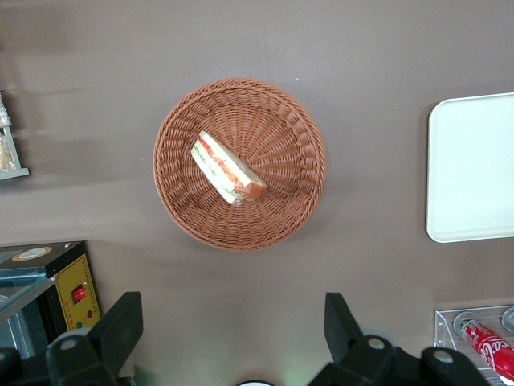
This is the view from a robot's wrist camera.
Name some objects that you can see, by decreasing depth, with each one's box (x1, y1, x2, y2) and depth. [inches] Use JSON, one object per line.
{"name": "white tray", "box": [426, 92, 514, 243], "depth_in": 22.5}
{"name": "white rack", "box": [0, 93, 29, 180], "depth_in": 22.4}
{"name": "clear plastic food package", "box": [0, 134, 15, 172], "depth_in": 22.3}
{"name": "red soda bottle", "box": [454, 312, 514, 381], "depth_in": 21.9}
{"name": "brown wicker basket", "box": [153, 78, 326, 251], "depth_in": 21.6}
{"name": "black and yellow machine", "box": [0, 241, 101, 358], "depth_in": 20.3}
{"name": "wrapped sandwich", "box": [191, 131, 267, 206], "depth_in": 18.3}

